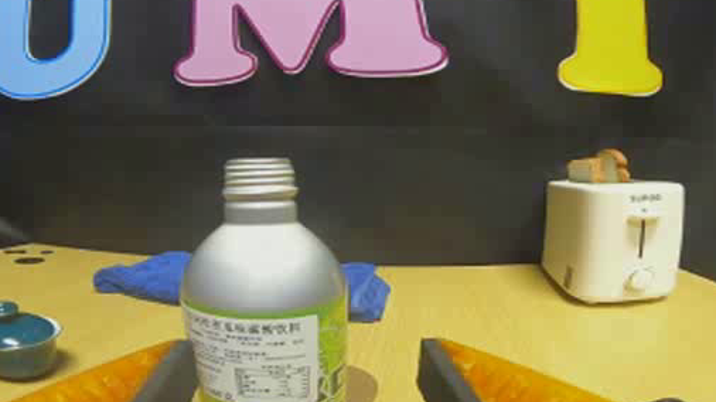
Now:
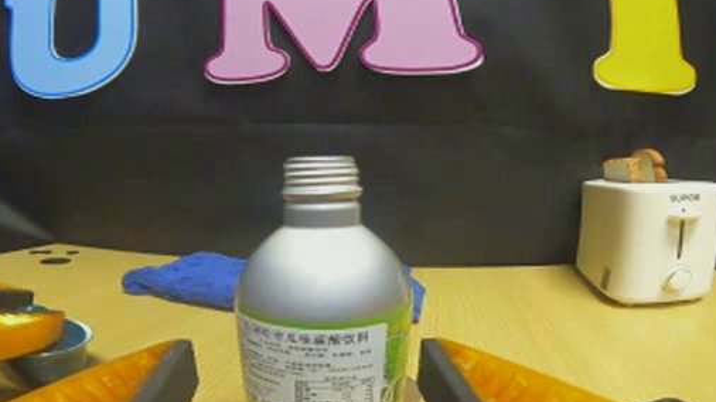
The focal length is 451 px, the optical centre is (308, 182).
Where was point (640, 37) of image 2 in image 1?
[606, 39]
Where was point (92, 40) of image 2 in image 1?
[66, 42]
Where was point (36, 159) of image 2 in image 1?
[10, 159]
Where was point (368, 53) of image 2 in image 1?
[334, 55]
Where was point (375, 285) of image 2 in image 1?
[308, 278]
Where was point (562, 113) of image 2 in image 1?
[527, 115]
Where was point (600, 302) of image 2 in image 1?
[563, 300]
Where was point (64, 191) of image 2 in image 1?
[38, 191]
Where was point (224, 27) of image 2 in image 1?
[194, 30]
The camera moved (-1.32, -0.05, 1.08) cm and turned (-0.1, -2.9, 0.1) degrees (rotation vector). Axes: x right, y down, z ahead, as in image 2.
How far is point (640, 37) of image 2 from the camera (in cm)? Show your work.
Same point in image 1: (606, 39)
Lens distortion: too large to triangulate
Depth ≈ 45.5 cm
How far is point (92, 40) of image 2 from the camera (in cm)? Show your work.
Same point in image 1: (66, 42)
Lens distortion: too large to triangulate
Depth ≈ 61.7 cm
